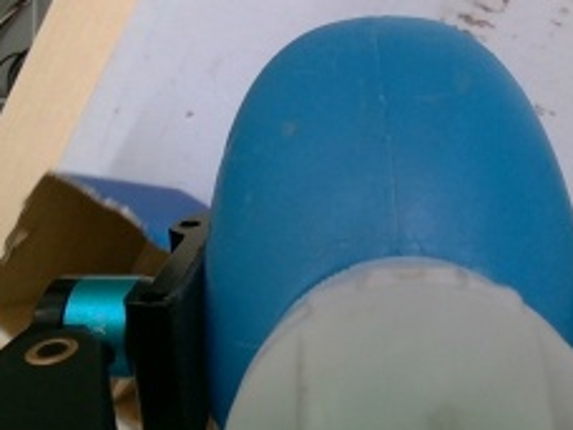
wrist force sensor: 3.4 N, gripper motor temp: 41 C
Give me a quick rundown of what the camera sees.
A close-up of a blue plastic container with a whitish cap beside a black gripper part, with a torn cardboard box and a pale surface behind.
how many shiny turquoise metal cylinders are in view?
just one
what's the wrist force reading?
3.4 N
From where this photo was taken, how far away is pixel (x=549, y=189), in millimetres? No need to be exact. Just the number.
88
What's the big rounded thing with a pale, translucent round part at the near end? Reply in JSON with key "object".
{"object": "blue plastic bottle with a whitish cap"}
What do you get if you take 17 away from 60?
Taking 17 away from 60 leaves 43.
